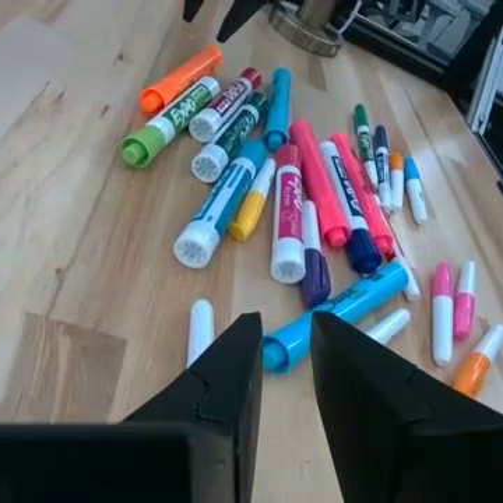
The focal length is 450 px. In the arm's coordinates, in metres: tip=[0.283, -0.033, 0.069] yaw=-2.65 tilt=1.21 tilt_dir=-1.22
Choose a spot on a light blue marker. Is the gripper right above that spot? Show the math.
Light blue marker: at (197, 242)
Where the gripper would land: (192, 469)
Gap right in the picture ≈ -0.013 m
Gap up in the picture ≈ 0.094 m
Picture right, in the arm's axes = (cos(yaw), sin(yaw)) = (cos(-2.65), sin(-2.65)) = (-0.882, -0.472)
Picture up, in the arm's axes = (-sin(yaw), cos(yaw)) = (0.472, -0.882)
Move = gap right × picture right + gap up × picture up = -0.013 × (-0.882, -0.472) + 0.094 × (0.472, -0.882) = (0.056, -0.077) m
Target = tip + move = (0.283, -0.033) + (0.056, -0.077) = (0.339, -0.110) m
Distance to move = √(0.056² + (-0.077)²) = 0.095 m
Lined up (within 0.02 m)? 0.095 ≥ 0.02, so no
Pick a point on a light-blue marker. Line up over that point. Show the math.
Light-blue marker: at (352, 305)
Where the gripper would land: (192, 469)
Gap right in the picture ≈ 0.072 m
Gap up in the picture ≈ 0.088 m
Picture right, in the arm's axes = (cos(yaw), sin(yaw)) = (cos(-2.65), sin(-2.65)) = (-0.882, -0.472)
Picture up, in the arm's axes = (-sin(yaw), cos(yaw)) = (0.472, -0.882)
Move = gap right × picture right + gap up × picture up = 0.072 × (-0.882, -0.472) + 0.088 × (0.472, -0.882) = (-0.022, -0.112) m
Target = tip + move = (0.283, -0.033) + (-0.022, -0.112) = (0.261, -0.145) m
Distance to move = √((-0.022)² + (-0.112)²) = 0.114 m
Lined up already (within 0.02 m)? 0.114 ≥ 0.02, so no
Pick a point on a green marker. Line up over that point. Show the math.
Green marker: at (144, 141)
Where the gripper would land: (192, 469)
Gap right in the picture ≈ -0.052 m
Gap up in the picture ≈ 0.159 m
Picture right, in the arm's axes = (cos(yaw), sin(yaw)) = (cos(-2.65), sin(-2.65)) = (-0.882, -0.472)
Picture up, in the arm's axes = (-sin(yaw), cos(yaw)) = (0.472, -0.882)
Move = gap right × picture right + gap up × picture up = -0.052 × (-0.882, -0.472) + 0.159 × (0.472, -0.882) = (0.121, -0.116) m
Target = tip + move = (0.283, -0.033) + (0.121, -0.116) = (0.404, -0.149) m
Distance to move = √(0.121² + (-0.116)²) = 0.168 m
Lined up already (within 0.02 m)? 0.168 ≥ 0.02, so no
